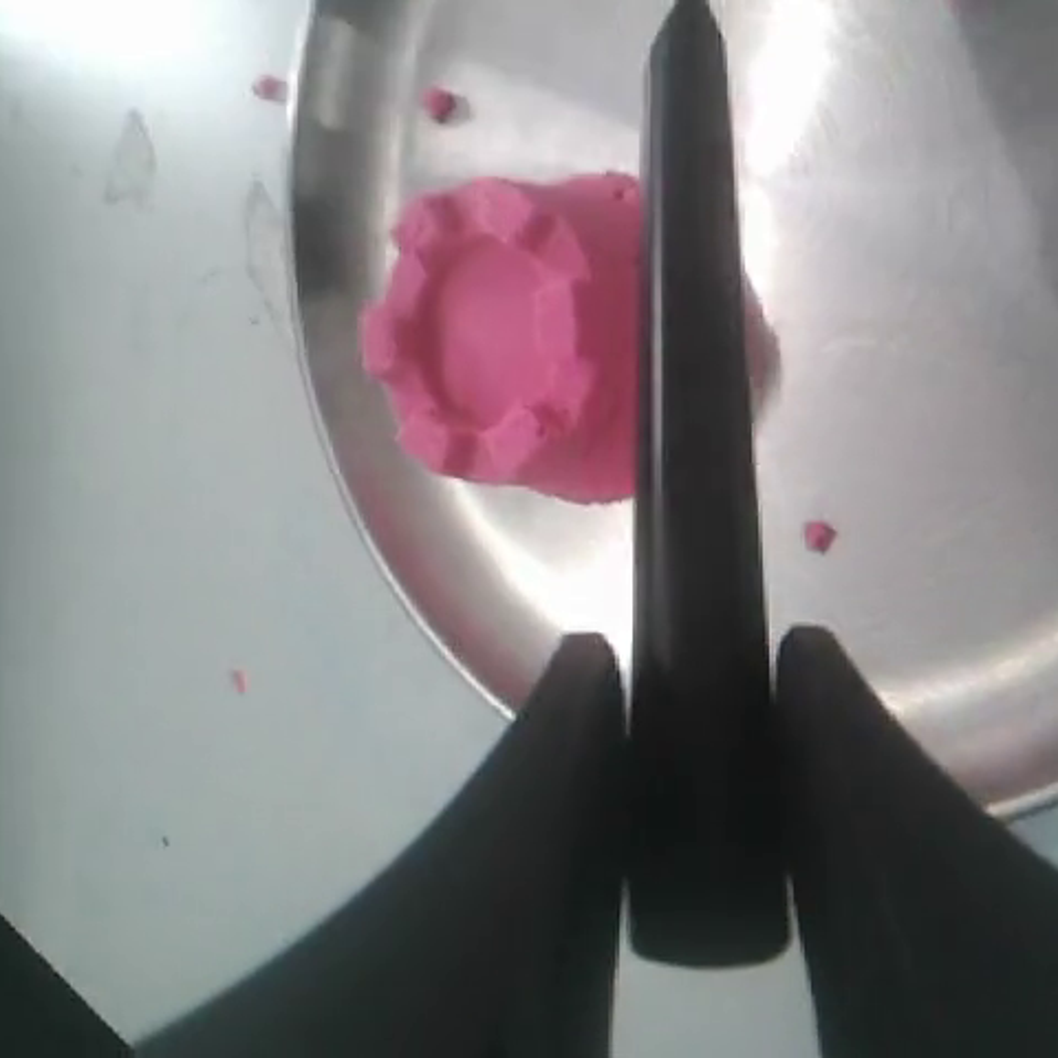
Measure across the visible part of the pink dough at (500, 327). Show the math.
Physical size: about 6.2 cm
Edges: (500, 179), (500, 486)
Apparent size = 486 - 179 = 307 px
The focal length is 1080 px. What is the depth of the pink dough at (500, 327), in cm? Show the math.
Depth = focal length * physical size / apparent size = 1080 * 6.2 / 307 = 21.8 cm
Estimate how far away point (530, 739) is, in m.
0.096
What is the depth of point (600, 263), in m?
0.216
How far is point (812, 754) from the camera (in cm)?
9.0
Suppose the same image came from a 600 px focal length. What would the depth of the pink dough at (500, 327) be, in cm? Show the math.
Depth = focal length * physical size / apparent size = 600 * 6.2 / 307 = 12.1 cm
